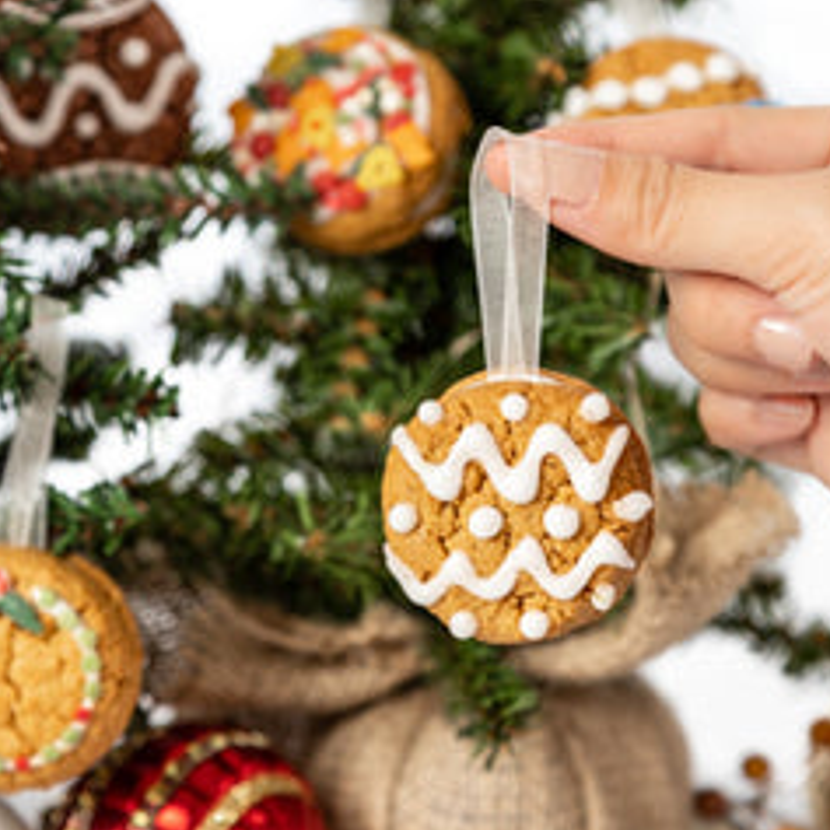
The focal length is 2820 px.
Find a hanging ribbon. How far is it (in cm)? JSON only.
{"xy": [33, 432], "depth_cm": 63.8}
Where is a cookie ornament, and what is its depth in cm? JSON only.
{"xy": [516, 460], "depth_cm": 52.9}
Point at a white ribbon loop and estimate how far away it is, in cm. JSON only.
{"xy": [509, 253], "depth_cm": 53.7}
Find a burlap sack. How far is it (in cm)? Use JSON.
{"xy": [393, 649], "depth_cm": 70.0}
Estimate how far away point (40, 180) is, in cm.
66.6
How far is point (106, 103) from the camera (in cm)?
67.0
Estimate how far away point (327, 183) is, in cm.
66.5
